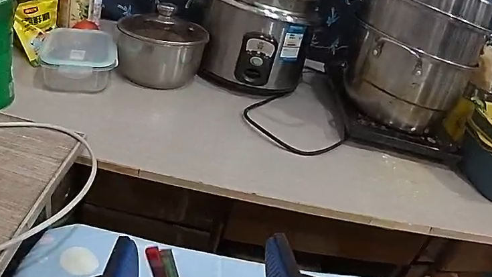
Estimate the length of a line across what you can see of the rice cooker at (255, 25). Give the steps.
Real size ≈ 22.9 cm
Edges: (204, 8), (308, 44)
Size in pixels = √((308 - 204)² + (44 - 8)²) = 110 px
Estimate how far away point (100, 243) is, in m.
0.502
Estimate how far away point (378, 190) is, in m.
0.652
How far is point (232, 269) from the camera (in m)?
0.499
